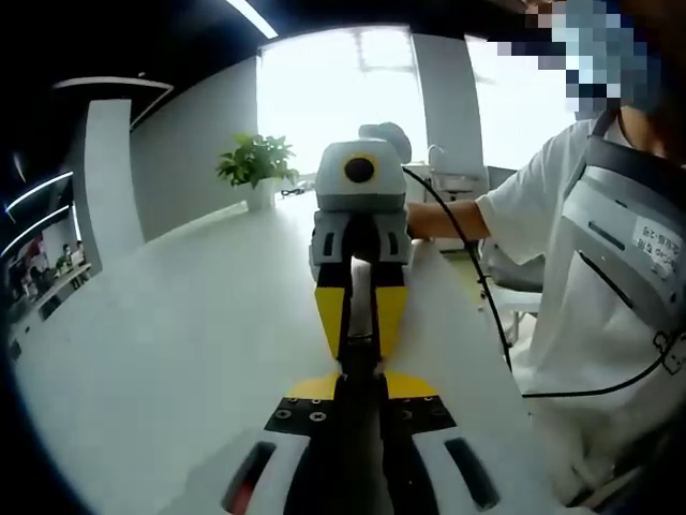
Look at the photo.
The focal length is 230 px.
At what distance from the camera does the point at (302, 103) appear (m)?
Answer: 1.95 m.
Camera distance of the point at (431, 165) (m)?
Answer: 2.04 m.
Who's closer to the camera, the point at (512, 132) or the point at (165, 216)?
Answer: The point at (512, 132).
